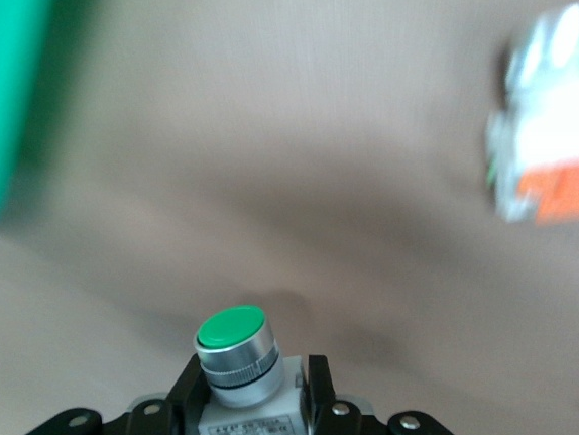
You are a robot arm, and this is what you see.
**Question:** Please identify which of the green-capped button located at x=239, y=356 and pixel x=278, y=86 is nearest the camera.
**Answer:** green-capped button located at x=239, y=356

